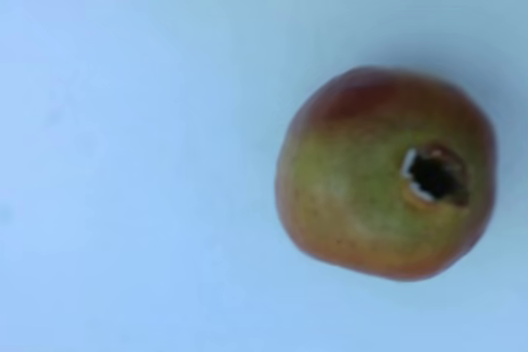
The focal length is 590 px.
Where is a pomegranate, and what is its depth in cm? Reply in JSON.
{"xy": [390, 172], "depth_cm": 17.9}
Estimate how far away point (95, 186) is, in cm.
27.4
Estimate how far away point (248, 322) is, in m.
0.286
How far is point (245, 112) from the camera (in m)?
0.257
